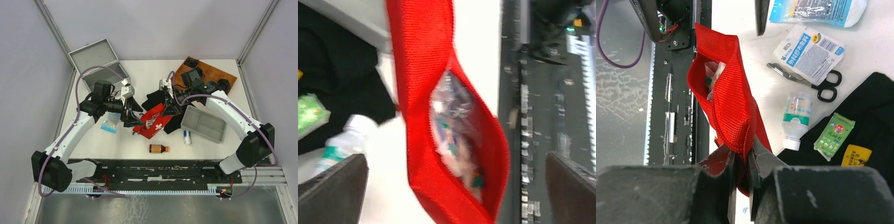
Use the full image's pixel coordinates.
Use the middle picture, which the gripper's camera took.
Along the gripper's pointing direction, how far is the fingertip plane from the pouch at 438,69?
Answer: 3.2 cm
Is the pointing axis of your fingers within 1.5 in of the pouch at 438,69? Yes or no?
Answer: yes
